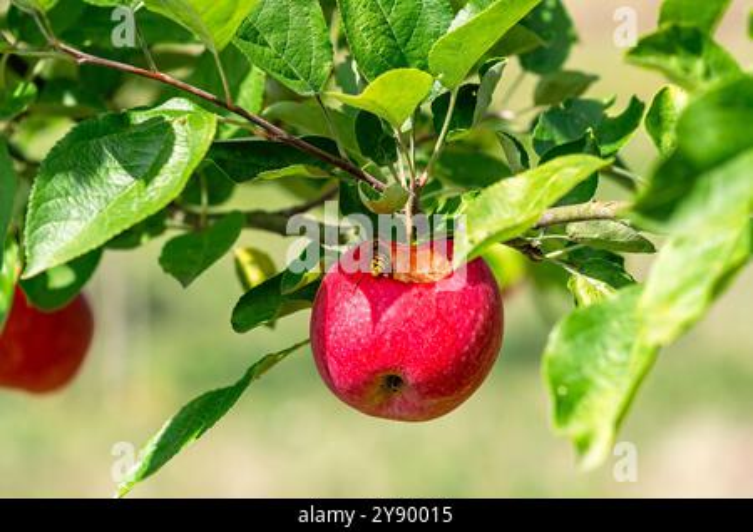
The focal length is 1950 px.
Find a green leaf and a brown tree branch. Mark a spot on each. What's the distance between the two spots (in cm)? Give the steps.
Green leaf: pixel (196, 422), depth ≈ 73.4 cm
Brown tree branch: pixel (548, 216), depth ≈ 69.4 cm
Gap across the image ≈ 15.0 cm
Depth gap = 73.4 - 69.4 = 4.0 cm
Total distance = √(gap across the image² + depth gap²) = √(15.0² + 4.0²) = 15.5 cm
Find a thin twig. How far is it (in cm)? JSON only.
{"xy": [228, 106], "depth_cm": 71.8}
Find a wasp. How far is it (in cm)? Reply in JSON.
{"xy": [379, 261], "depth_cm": 72.4}
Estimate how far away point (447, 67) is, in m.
0.69
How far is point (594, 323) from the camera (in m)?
0.59
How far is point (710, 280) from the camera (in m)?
0.54
